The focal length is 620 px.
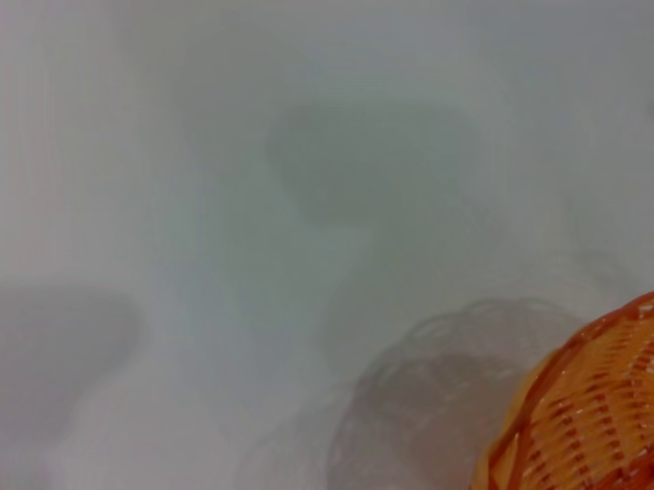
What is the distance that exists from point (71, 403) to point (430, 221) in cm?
17.3

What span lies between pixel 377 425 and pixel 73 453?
4.39 inches

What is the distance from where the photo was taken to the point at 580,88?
37.6 centimetres

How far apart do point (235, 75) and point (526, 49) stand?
186 millimetres

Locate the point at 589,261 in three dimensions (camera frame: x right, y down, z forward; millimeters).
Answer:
(140, 7, 327)

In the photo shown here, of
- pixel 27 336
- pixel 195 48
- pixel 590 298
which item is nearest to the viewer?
pixel 27 336

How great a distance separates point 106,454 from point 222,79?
0.161m

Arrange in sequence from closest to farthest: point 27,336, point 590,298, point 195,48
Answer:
point 27,336
point 195,48
point 590,298

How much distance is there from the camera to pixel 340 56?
308mm

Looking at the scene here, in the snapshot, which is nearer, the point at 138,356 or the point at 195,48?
the point at 138,356

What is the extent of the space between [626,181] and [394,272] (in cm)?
17.5

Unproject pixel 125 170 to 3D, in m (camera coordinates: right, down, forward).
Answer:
(-0.075, -0.030, 0.242)

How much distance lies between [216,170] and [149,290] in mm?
59

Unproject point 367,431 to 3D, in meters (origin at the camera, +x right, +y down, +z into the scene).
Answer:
(0.018, 0.072, 0.244)

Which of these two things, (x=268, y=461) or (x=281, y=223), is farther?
(x=281, y=223)

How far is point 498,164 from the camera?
12.82 inches

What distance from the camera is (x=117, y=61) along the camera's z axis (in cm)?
25.7

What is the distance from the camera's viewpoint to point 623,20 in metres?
0.421

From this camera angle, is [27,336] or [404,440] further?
[404,440]

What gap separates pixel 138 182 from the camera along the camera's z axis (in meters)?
0.242

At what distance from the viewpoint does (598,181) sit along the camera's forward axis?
0.353 meters

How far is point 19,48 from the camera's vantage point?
0.243 m

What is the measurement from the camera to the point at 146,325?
0.225 m
